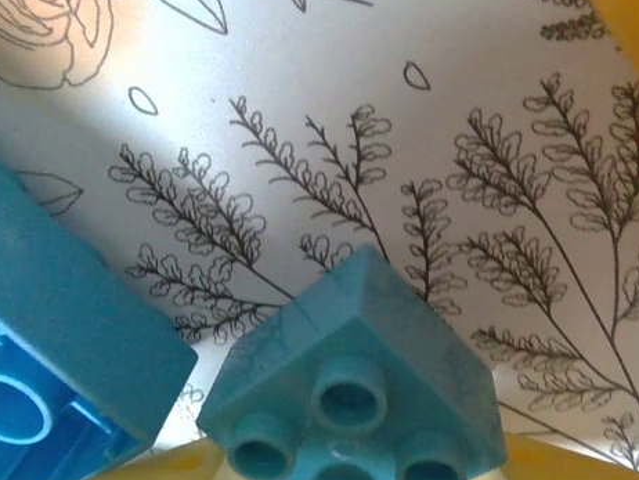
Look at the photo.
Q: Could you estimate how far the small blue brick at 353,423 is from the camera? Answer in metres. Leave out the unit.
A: 0.07
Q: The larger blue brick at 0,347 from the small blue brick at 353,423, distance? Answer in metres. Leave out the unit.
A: 0.05
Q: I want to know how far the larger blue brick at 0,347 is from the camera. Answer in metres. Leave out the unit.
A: 0.08
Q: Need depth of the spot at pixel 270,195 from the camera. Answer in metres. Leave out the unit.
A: 0.08
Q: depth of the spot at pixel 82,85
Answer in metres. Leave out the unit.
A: 0.08
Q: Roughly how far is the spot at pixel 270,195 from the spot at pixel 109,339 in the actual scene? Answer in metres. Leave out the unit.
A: 0.03
